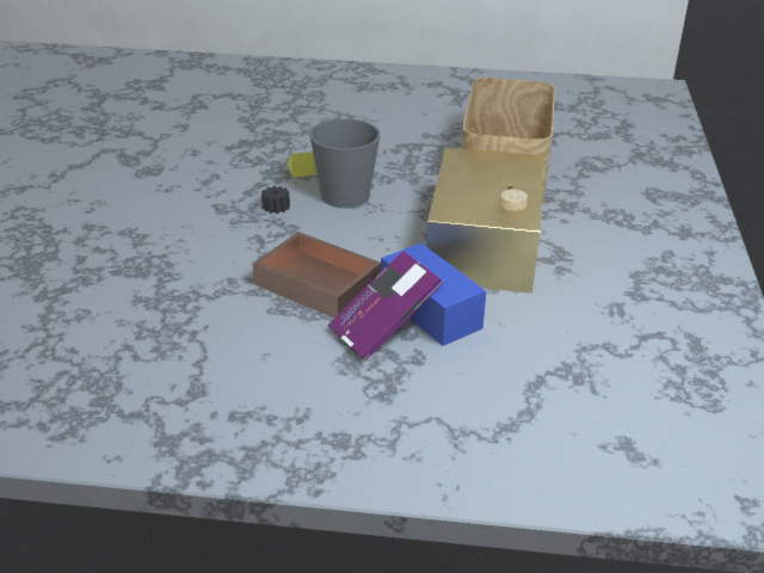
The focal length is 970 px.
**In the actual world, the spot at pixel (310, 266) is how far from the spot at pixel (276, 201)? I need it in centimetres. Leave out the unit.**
13.5

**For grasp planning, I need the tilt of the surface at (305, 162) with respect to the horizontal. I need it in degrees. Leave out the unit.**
90

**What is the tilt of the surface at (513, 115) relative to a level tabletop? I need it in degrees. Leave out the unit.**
90

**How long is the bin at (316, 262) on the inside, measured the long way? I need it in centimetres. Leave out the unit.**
10.0

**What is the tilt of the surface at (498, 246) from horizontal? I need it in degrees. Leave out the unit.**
90

